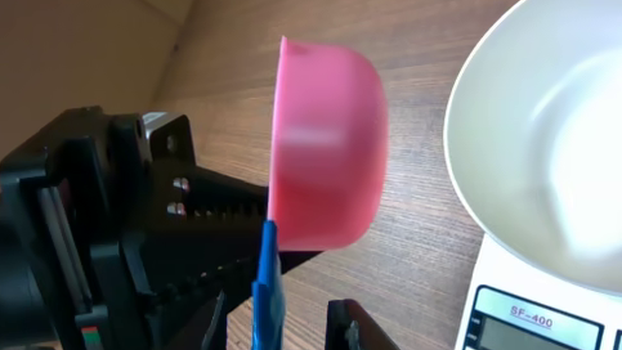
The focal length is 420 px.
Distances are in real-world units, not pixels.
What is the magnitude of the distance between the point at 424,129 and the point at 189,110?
1.474 ft

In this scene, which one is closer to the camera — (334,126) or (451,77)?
(334,126)

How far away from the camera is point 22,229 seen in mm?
109

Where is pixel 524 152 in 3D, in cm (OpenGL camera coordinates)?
(13.1, 1.4, -26.4)

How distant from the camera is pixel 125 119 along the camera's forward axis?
153 millimetres

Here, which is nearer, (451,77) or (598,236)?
(598,236)

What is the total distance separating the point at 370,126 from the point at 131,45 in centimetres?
77.9

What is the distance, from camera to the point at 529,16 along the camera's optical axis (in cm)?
23.7

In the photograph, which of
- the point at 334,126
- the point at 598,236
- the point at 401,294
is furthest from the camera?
the point at 401,294

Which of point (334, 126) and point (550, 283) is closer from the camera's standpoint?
point (334, 126)

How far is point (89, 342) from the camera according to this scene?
12.8cm

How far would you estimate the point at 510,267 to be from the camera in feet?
0.892

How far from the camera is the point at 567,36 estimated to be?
0.243 metres

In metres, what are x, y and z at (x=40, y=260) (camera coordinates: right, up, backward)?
(-0.077, -0.024, -0.114)

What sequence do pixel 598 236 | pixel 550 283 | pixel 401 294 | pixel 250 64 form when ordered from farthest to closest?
pixel 250 64
pixel 401 294
pixel 550 283
pixel 598 236

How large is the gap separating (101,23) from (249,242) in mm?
756

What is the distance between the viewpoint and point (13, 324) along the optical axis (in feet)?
0.415

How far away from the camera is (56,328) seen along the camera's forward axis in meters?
0.124

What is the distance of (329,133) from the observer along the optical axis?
120 mm

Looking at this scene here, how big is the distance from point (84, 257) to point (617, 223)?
10.06 inches

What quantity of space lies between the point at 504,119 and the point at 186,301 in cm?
21.5

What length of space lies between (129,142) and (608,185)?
0.815ft

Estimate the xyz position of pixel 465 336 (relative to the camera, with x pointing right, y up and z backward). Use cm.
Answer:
(10.0, -10.5, -28.1)
